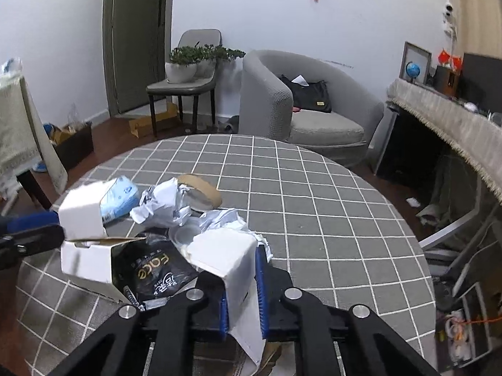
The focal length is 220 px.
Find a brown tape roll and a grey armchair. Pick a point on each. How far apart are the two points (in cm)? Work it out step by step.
Brown tape roll: at (199, 184), depth ≈ 22.7 cm
Grey armchair: at (341, 135), depth ≈ 97.4 cm
Gap in the image plane ≈ 58.7 cm
Depth gap = 97.4 − 22.7 = 74.7 cm
Distance = √(gap in the image plane² + depth gap²) = √(58.7² + 74.7²) = 95.0 cm
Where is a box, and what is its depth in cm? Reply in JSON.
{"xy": [80, 213], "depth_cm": 13.3}
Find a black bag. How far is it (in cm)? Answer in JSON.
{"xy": [313, 96], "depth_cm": 119.7}
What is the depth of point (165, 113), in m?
1.68
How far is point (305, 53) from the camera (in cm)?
126.3
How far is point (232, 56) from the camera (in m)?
1.25
